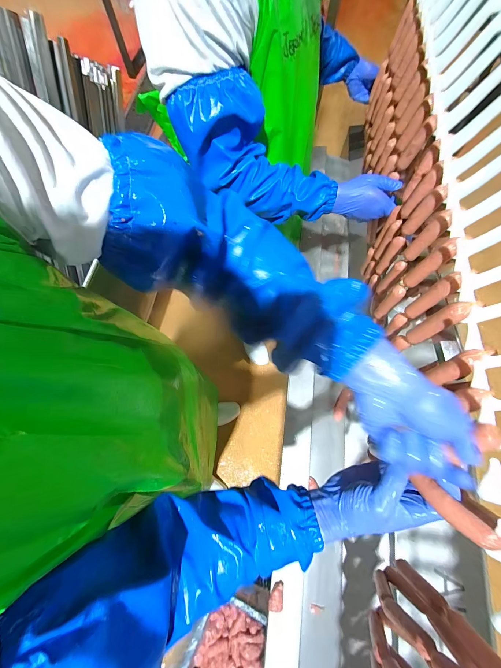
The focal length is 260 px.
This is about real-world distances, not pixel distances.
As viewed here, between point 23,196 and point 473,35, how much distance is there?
0.690 metres

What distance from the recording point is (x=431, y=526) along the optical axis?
0.606 meters

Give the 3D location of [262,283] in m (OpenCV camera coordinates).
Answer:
(0.011, -0.049, 0.255)

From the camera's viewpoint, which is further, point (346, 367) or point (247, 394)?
point (247, 394)

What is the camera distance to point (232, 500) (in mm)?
346

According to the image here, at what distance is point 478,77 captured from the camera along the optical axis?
1.340 feet

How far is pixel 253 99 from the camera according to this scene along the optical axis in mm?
401

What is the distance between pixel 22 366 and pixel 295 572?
3.355ft

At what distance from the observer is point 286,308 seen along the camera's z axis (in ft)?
0.832

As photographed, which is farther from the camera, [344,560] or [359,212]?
[344,560]

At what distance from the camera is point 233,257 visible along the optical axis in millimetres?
266

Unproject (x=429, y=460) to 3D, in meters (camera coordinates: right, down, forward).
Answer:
(0.163, 0.115, 0.241)

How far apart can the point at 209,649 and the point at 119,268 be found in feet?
3.905

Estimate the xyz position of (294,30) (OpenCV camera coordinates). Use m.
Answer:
(0.069, -0.472, 0.412)

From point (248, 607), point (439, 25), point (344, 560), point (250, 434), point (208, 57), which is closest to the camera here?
point (208, 57)

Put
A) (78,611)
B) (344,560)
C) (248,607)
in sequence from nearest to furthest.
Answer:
(78,611)
(344,560)
(248,607)

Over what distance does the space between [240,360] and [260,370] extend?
11.9 cm

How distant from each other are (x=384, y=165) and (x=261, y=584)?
122.5cm

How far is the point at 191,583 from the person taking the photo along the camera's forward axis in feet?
0.911

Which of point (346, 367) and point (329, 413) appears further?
point (329, 413)

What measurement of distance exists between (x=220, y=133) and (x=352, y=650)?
3.449ft

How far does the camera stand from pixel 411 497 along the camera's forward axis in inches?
11.75

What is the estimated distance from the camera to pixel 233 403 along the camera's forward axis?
4.445ft
